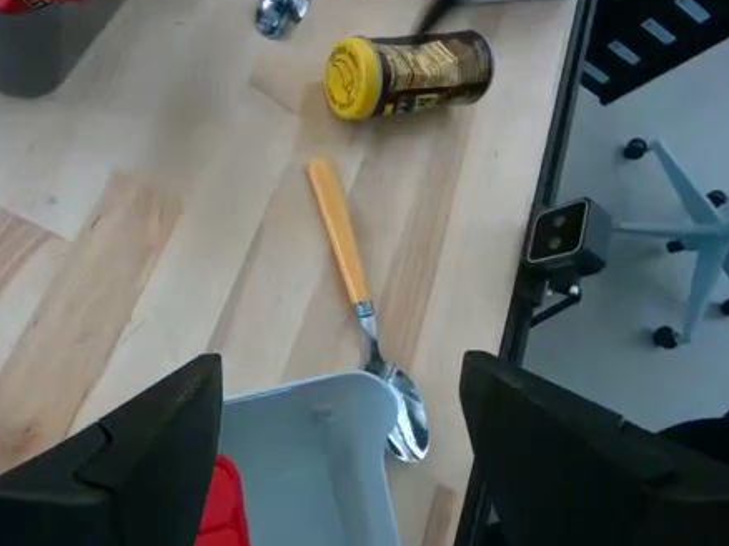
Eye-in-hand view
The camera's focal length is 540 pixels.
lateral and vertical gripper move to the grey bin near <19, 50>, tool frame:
left 15 cm and up 7 cm
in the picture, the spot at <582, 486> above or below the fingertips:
below
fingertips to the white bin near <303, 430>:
21 cm
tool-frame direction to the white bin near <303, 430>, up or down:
down
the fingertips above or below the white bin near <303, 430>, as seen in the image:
above
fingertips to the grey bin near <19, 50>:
25 cm
